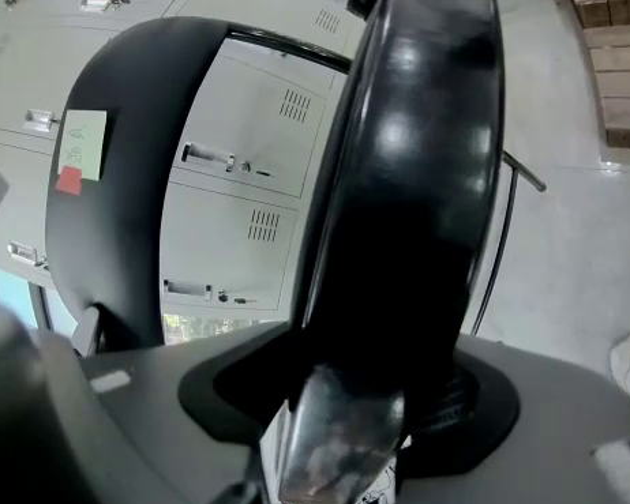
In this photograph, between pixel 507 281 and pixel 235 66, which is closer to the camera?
pixel 235 66

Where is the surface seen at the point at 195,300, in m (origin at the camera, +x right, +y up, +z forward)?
(-0.268, -0.112, 0.443)

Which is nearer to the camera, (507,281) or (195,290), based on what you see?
(195,290)

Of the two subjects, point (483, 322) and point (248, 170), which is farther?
point (483, 322)

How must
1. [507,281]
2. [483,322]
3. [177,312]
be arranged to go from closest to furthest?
1. [177,312]
2. [507,281]
3. [483,322]

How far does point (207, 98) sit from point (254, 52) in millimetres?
151

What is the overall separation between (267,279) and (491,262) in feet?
2.879

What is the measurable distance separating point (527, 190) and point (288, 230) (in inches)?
38.54

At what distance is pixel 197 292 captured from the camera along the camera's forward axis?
44.0 cm

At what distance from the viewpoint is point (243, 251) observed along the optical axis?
45.8cm

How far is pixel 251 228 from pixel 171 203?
173 millimetres

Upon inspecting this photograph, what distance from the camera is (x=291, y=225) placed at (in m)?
0.484

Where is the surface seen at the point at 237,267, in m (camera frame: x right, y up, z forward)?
(-0.173, -0.037, 0.462)

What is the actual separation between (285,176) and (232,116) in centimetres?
17.3

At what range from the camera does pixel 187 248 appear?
0.409 m

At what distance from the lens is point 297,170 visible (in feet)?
1.486

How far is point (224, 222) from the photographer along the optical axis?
0.426m

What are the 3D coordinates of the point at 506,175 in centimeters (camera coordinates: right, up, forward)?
(79.1, 30.4, 59.3)

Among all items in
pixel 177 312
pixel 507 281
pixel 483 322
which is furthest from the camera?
pixel 483 322

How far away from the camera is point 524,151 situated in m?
0.536

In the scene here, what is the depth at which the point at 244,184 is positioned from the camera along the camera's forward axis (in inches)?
16.50

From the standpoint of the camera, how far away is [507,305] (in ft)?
2.178

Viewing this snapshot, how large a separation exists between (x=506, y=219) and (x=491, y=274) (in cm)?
24.9
